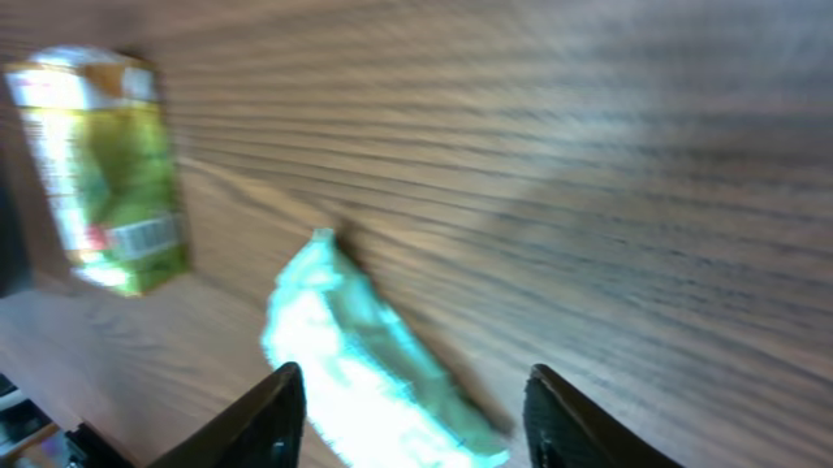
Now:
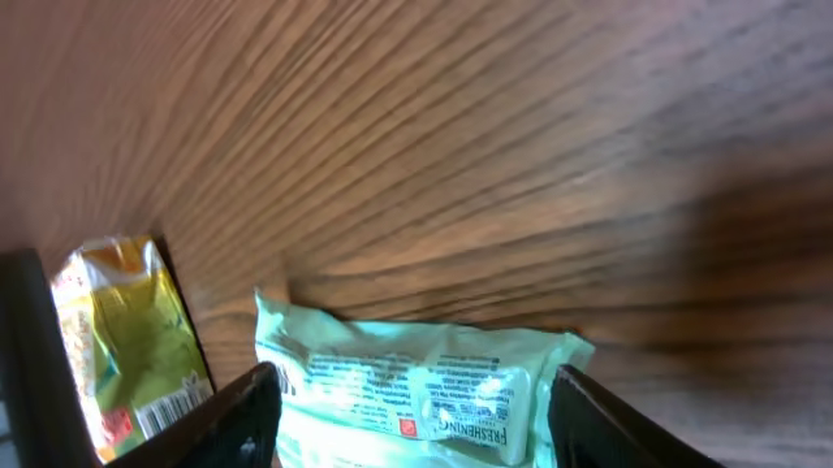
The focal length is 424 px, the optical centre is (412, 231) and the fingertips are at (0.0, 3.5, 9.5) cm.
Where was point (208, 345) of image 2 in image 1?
[190, 189]
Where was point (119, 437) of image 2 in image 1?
[102, 246]
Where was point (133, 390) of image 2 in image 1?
[114, 210]
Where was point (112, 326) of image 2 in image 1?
[99, 148]
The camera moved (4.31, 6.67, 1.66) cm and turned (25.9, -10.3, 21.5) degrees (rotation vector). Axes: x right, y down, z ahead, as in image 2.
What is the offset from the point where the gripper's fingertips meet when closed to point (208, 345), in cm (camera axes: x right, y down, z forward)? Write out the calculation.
Match in image 1: (190, 189)
Lens distortion: small
Without the rotation = (190, 189) rotated by (-25.9, 10.3, -21.5) degrees = (299, 454)
Parallax in y = 454 - 345 = 109 px
Pixels from centre = 454 - 231 = 223 px
Depth = (focal length * move down - pixels from centre * move ahead) / parallax = (424 * 6.67 - 223 * 1.66) / 109 = (2828.08 - 370.18) / 109 = 2457.9 / 109 = 22.5 cm
Right of the camera = (x - centre x) * depth / focal length = (208 - 412) * 22.5 / 424 = -10.8 cm
Down from the camera = (y - centre y) * depth / focal length = (345 - 231) * 22.5 / 424 = 6.0 cm
Offset = (right, down, depth) - fingertips = (-10.8, 6.0, 22.5) - (0.0, 3.5, 9.5) = (-10.8, 2.5, 13.0) cm
Would closing now pinch that exact spot? no
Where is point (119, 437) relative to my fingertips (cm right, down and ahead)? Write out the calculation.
Match in image 1: (102, 246)
Lens distortion: small
Without the rotation = (102, 246) rotated by (-25.9, 10.3, -21.5) degrees = (227, 553)
Parallax in y = 553 - 437 = 116 px
Pixels from centre = 553 - 231 = 322 px
Depth = (focal length * move down - pixels from centre * move ahead) / parallax = (424 * 6.67 - 322 * 1.66) / 116 = (2828.08 - 534.52) / 116 = 2293.56 / 116 = 19.8 cm
Right of the camera ~ -13.9 cm
Down from the camera ~ 9.7 cm
Offset = (right, down, depth) - fingertips = (-13.9, 9.7, 19.8) - (0.0, 3.5, 9.5) = (-13.9, 6.2, 10.3) cm
Would closing now pinch that exact spot? no
